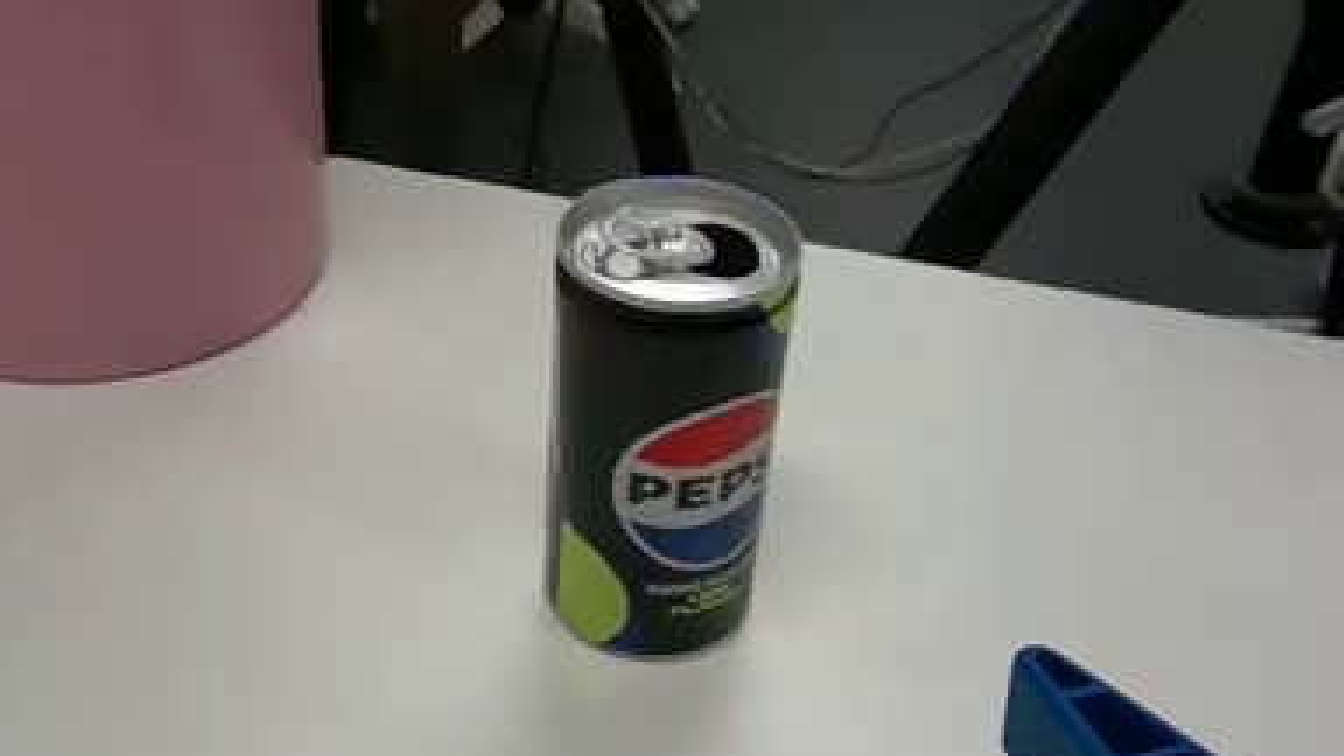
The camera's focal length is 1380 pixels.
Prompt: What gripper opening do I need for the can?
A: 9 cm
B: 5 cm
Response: B

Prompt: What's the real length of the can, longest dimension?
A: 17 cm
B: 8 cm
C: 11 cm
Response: C

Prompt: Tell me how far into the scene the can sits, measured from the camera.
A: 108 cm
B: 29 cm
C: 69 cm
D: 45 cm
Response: B

